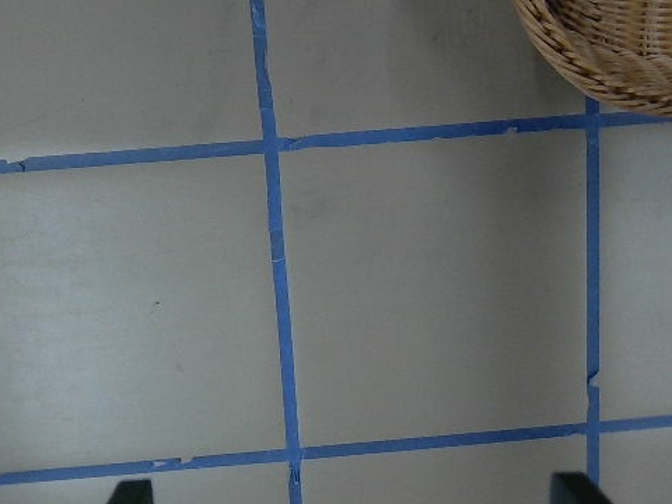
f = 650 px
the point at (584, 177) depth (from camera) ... 49.3cm
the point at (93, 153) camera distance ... 46.0cm
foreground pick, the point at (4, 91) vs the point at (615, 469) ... The point at (4, 91)
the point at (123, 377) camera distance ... 48.8cm
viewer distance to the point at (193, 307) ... 48.4cm
